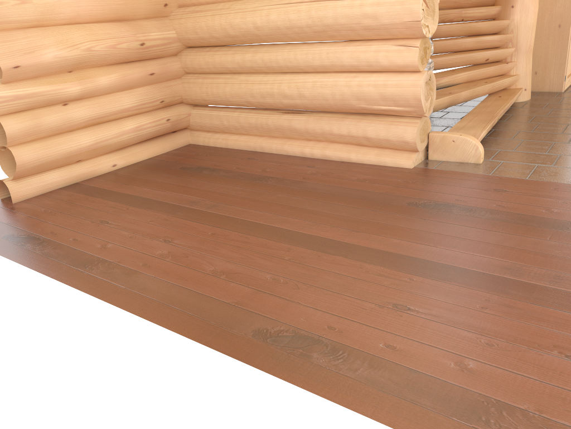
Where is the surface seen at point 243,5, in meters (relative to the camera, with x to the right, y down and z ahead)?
(-0.44, -2.23, 5.28)

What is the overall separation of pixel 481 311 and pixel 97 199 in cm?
360

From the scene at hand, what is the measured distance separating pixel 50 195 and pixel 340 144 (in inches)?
118

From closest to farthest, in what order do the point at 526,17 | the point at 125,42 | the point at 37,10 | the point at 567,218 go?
1. the point at 567,218
2. the point at 37,10
3. the point at 125,42
4. the point at 526,17

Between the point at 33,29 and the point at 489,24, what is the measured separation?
5635 millimetres

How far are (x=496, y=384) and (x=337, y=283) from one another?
107 centimetres

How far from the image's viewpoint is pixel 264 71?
5485mm

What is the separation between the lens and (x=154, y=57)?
5860 millimetres

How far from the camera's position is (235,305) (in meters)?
2.79

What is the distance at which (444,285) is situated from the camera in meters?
2.79

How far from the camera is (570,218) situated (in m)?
3.44

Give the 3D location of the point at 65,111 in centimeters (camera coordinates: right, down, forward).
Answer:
(-225, -105, 507)

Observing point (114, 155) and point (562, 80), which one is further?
point (562, 80)

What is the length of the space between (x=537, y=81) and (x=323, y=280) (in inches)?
251

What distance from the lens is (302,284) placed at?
116 inches

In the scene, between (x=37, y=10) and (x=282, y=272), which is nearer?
(x=282, y=272)

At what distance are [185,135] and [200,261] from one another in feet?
11.4

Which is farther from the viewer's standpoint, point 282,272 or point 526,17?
point 526,17

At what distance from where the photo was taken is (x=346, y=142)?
5.16m

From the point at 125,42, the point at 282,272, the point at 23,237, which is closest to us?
the point at 282,272

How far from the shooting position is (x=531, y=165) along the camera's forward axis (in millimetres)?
4537

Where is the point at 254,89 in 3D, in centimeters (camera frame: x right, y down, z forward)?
(-35, -141, 556)

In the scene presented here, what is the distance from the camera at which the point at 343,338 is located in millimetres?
2430
